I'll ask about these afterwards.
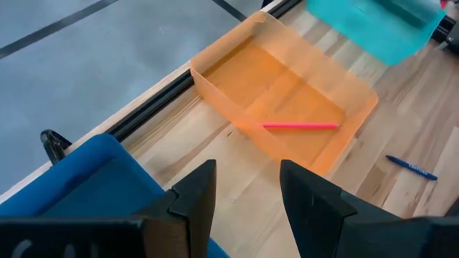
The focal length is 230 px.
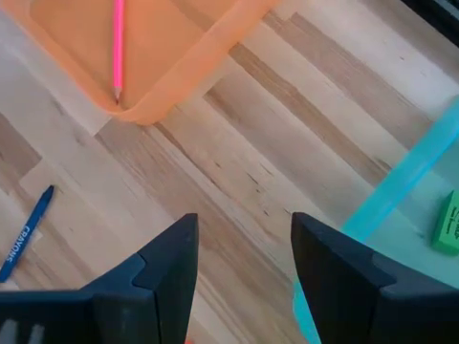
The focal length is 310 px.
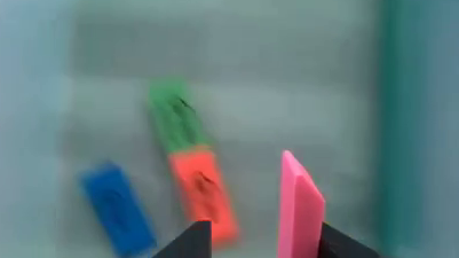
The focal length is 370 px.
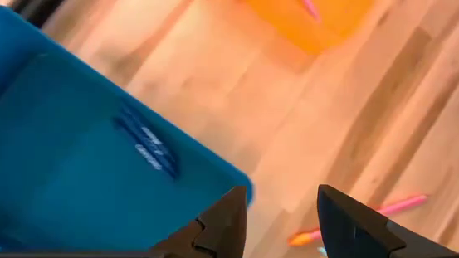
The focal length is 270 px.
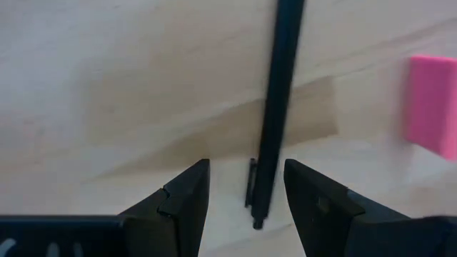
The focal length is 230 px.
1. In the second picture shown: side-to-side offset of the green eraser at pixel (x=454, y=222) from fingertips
Around 174 mm to the right.
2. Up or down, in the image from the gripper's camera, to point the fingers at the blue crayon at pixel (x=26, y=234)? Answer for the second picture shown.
Shift down, then it points at the blue crayon at pixel (x=26, y=234).
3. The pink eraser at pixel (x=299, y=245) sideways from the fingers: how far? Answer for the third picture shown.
I'd say 7 mm to the right.
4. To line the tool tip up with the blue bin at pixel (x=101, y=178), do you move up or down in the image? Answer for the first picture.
Down, in the camera frame.
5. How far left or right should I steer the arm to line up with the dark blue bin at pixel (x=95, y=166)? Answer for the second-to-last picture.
Maybe 180 mm to the left.
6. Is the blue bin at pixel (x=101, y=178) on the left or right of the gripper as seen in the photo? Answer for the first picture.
Left, that's it.
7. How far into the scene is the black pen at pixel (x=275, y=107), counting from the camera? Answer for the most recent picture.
Roughly 104 mm from the viewpoint.
